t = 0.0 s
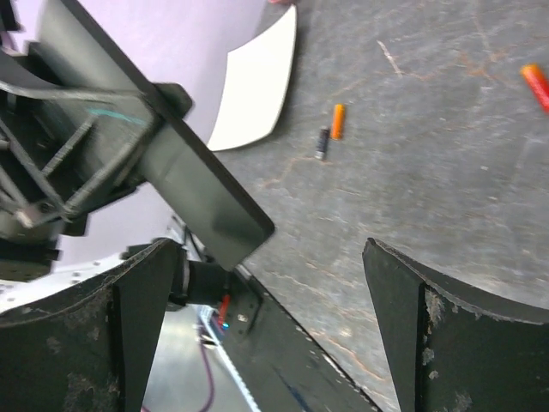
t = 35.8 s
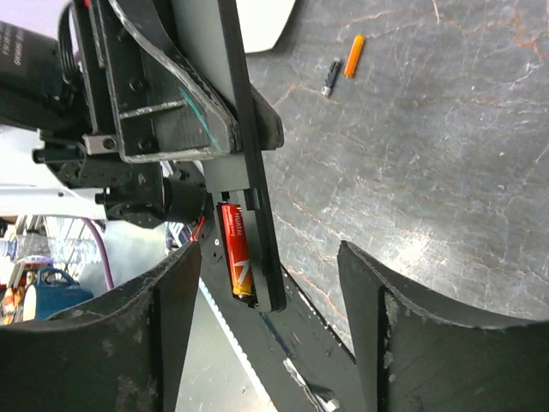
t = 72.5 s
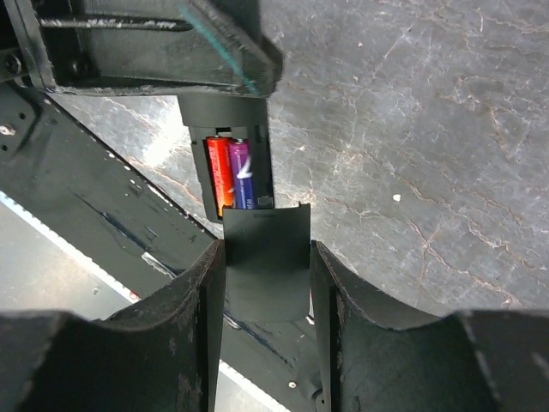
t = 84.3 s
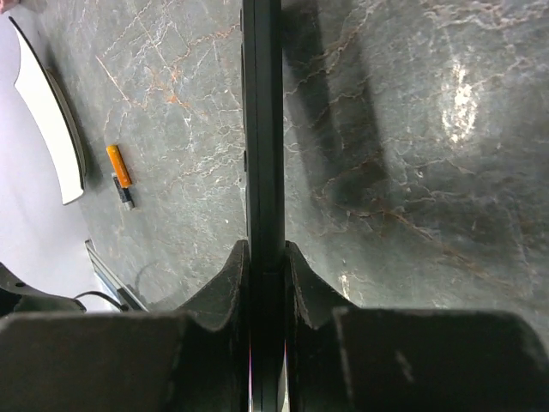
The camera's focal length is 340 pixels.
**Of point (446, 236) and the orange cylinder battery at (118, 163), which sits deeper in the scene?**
orange cylinder battery at (118, 163)

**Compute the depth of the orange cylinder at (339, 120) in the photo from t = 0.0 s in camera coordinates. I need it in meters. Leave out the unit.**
0.398

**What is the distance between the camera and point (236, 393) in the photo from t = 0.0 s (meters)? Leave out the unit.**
0.439

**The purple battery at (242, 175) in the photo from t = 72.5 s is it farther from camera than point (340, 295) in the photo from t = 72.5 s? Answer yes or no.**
Yes.

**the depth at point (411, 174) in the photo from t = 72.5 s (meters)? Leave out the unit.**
0.300

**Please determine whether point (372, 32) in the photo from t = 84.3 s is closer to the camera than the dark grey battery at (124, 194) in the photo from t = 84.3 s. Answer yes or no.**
Yes.

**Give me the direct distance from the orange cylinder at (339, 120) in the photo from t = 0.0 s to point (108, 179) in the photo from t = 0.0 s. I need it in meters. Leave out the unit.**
0.296

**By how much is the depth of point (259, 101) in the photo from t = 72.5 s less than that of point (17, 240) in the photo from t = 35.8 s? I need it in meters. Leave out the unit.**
0.503

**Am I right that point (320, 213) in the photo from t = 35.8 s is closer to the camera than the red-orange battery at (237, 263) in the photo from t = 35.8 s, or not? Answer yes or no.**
No.

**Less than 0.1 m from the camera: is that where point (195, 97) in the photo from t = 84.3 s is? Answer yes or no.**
No.

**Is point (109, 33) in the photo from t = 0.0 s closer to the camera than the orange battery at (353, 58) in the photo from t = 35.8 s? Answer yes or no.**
No.

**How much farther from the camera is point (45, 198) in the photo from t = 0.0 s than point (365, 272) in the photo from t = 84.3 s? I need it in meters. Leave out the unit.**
0.035

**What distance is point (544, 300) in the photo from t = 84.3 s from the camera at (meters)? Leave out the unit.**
0.095

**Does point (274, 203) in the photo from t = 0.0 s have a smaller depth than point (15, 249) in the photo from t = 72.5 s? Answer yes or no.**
No.

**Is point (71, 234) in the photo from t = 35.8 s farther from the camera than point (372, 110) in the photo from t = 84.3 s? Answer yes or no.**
Yes.

